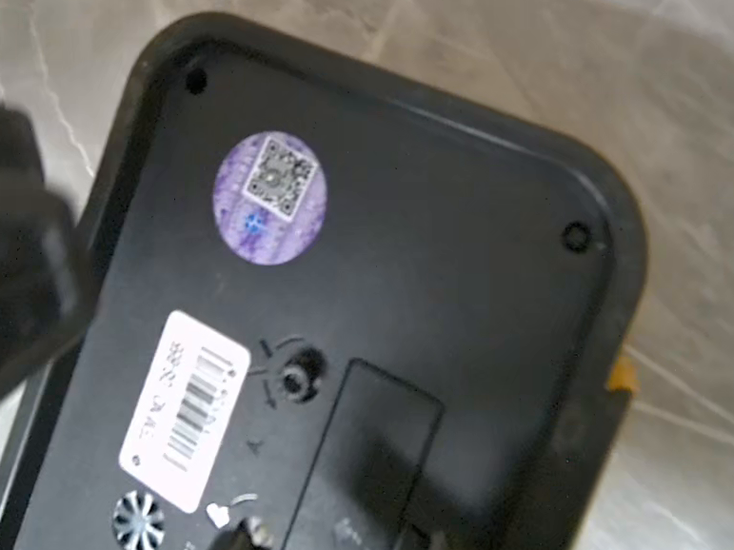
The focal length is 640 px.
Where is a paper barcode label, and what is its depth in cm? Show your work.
Position in the image: (194, 377)
Edge pixels: (155, 491), (212, 329)
Apparent span = √((212 - 155)² + (491 - 329)²) = 172 px
Actual span ≈ 3.2 cm
Depth = focal length · actual span / apparent span = 640 · 3.2 / 172 = 11.9 cm
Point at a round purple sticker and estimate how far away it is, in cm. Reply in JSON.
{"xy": [270, 178], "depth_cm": 12.0}
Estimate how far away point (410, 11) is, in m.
0.15
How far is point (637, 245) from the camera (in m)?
0.10
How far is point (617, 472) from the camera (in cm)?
13.3
